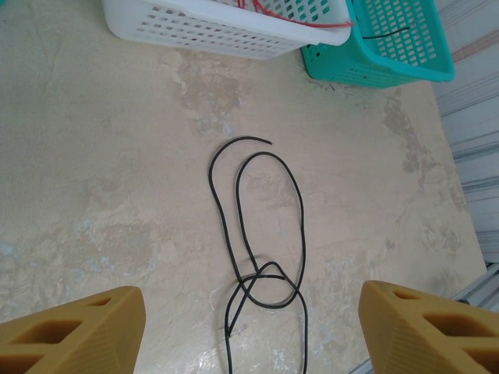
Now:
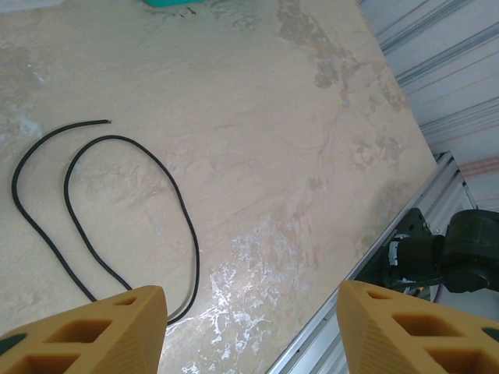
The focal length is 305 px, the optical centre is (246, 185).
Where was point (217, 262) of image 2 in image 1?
[314, 276]
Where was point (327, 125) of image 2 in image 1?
[406, 201]
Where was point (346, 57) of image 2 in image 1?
[427, 154]
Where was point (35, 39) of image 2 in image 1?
[243, 76]
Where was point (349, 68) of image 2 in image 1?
[428, 164]
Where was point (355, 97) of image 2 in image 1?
[429, 187]
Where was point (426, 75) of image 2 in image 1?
[487, 189]
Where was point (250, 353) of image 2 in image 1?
[321, 364]
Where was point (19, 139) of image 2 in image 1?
[220, 135]
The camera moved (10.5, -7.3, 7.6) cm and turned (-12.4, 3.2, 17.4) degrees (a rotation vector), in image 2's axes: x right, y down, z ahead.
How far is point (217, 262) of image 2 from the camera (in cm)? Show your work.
Same point in image 1: (314, 276)
Lens distortion: small
With the camera's turn undone = (314, 276) rotated by (12.4, -3.2, -17.4) degrees = (308, 187)
Parallax in x = 308 - 217 = 91 px
Pixels from centre = 308 - 246 = 62 px
Depth = (focal length * move right - pixels from centre * move ahead) / parallax = (305 * 10.5 - 62 * 7.6) / 91 = (3202.5 - 471.2) / 91 = 2731.3 / 91 = 30.0 cm
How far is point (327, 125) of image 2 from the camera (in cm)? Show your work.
Same point in image 1: (406, 201)
Lens distortion: small
With the camera's turn undone = (406, 201) rotated by (12.4, -3.2, -17.4) degrees = (377, 89)
Parallax in x = 377 - 327 = 50 px
Pixels from centre = 377 - 246 = 131 px
Depth = (focal length * move right - pixels from centre * move ahead) / parallax = (305 * 10.5 - 131 * 7.6) / 50 = (3202.5 - 995.6) / 50 = 2206.9 / 50 = 44.1 cm
